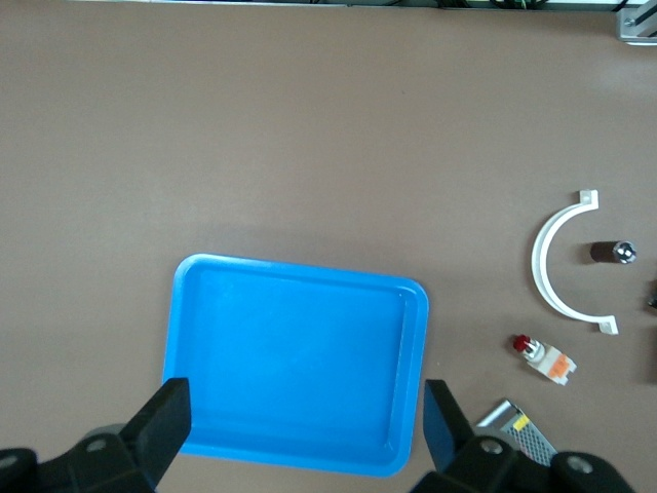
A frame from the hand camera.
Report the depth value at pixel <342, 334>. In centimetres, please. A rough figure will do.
54 cm from the camera.
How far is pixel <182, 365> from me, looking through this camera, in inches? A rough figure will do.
I'd estimate 20 in.
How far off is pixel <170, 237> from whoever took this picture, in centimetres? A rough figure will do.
53 cm, roughly.
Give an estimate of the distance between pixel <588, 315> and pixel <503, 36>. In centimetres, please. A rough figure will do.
I'd say 41 cm.
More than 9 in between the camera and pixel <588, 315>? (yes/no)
yes
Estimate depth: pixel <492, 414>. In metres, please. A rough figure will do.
The camera is 0.54 m from pixel <492, 414>.
